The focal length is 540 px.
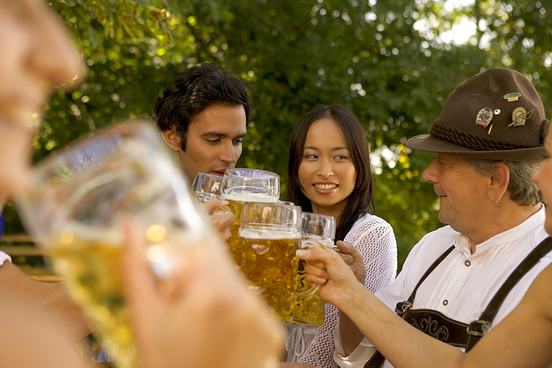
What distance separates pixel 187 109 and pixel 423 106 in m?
5.56

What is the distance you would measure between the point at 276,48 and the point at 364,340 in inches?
249

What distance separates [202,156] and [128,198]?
3.02 m

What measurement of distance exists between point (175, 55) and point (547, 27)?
21.0ft

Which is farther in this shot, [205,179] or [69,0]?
[69,0]

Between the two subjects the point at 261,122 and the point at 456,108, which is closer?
the point at 456,108

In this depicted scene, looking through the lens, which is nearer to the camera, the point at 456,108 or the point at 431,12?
the point at 456,108

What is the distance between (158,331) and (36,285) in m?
1.73

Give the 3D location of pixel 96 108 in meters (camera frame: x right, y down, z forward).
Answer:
(-2.78, -1.16, 8.31)

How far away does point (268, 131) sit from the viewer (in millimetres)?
8312

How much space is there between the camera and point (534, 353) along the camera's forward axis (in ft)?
5.85

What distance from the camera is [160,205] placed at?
477 mm

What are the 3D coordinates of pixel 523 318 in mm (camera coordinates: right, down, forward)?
(814, 443, 1771)

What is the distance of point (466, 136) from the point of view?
7.72 ft

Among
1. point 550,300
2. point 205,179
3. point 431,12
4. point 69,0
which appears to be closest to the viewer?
point 550,300

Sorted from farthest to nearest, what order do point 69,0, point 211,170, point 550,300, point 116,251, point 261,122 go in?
point 261,122 → point 69,0 → point 211,170 → point 550,300 → point 116,251

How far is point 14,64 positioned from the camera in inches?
17.3

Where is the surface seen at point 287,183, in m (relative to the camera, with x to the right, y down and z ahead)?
(0.08, -0.01, 3.78)

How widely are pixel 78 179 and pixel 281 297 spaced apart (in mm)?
1201

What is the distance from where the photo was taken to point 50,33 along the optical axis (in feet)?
1.55

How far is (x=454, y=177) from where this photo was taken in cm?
242

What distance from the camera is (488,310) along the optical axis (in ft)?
6.78

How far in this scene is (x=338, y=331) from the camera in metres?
2.64
